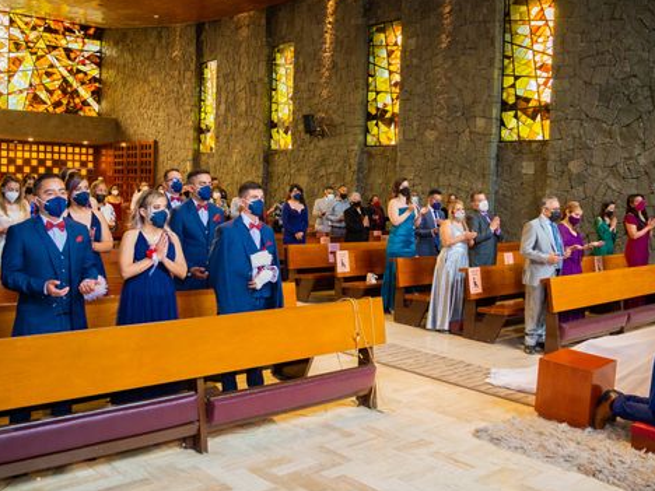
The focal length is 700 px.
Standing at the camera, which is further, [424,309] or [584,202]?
[584,202]

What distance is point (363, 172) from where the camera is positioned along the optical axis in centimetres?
1502

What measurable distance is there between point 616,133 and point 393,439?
8064mm

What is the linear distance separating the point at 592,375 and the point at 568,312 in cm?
290

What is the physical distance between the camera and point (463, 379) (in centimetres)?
584

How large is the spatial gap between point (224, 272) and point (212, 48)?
16.0 metres

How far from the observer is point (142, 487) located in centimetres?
356

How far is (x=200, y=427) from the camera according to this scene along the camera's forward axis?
402 centimetres

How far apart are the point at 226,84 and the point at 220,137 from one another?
1438mm

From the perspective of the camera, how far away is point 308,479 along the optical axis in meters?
3.72

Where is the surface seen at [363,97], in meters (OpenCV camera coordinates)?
(0.77, -3.19, 14.92)

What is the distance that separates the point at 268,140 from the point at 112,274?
1130cm

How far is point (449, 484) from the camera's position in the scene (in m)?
3.70

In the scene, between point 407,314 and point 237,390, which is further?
point 407,314

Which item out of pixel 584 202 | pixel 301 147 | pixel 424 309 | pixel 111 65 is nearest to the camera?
pixel 424 309

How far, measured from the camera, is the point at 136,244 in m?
4.34

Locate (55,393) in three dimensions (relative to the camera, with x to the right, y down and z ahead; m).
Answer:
(-1.35, 0.73, 3.46)

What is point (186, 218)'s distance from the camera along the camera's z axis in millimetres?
6002

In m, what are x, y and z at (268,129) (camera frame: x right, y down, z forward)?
(-1.51, -2.94, 17.56)

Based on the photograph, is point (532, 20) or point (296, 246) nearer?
point (296, 246)

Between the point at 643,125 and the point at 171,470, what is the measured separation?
9.13 meters

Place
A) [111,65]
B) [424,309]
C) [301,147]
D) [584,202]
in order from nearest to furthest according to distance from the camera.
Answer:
[424,309] < [584,202] < [301,147] < [111,65]

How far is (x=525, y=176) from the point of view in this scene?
12096 millimetres
